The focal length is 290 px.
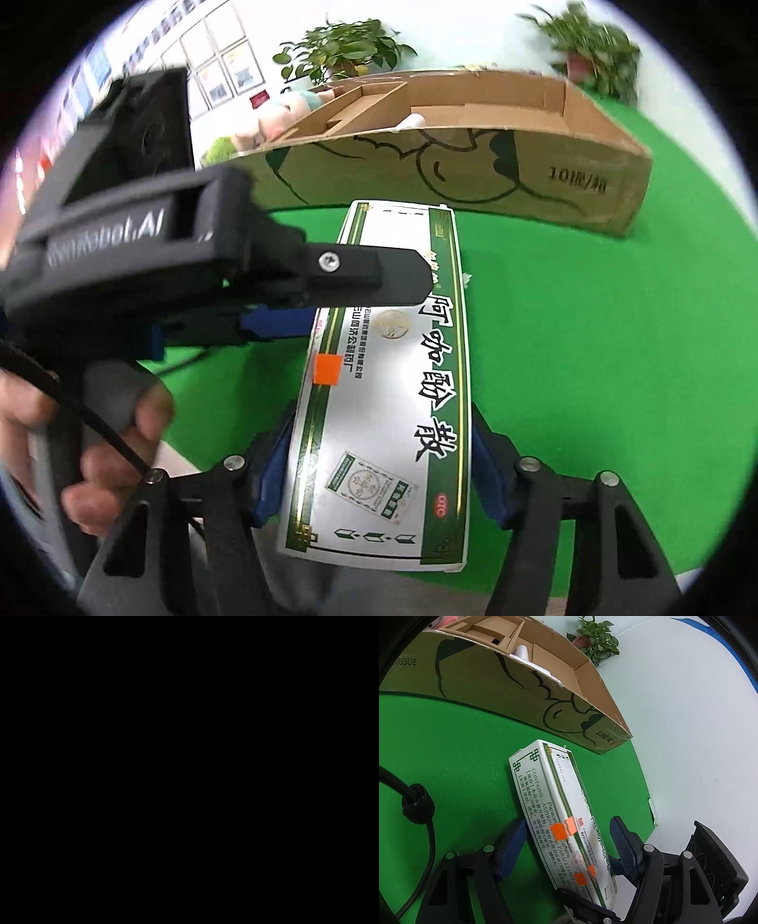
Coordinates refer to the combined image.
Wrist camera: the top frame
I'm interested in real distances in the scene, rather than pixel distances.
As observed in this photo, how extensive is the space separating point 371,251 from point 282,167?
7.82 inches

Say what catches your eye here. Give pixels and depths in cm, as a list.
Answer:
- pink plush toy (279, 119): 23.4 cm

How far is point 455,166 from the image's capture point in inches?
6.95

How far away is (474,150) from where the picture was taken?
16.1 cm

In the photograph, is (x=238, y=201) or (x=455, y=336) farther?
(x=455, y=336)

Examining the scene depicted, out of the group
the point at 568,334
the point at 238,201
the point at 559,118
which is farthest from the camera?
the point at 559,118

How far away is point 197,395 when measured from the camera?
0.164 m

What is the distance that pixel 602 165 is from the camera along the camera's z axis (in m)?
0.128

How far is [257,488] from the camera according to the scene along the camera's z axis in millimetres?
66

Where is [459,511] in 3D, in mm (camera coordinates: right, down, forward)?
(24, 56, 75)

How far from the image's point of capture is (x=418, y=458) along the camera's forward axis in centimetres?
8.4

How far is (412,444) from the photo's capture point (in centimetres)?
8.6

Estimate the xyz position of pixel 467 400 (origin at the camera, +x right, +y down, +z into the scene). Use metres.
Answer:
(0.030, 0.025, 0.096)

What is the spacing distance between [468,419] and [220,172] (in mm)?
97

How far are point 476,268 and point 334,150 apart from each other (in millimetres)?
138

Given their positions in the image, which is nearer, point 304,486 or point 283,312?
point 304,486

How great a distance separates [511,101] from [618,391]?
0.467 m

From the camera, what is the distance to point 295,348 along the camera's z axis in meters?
0.168
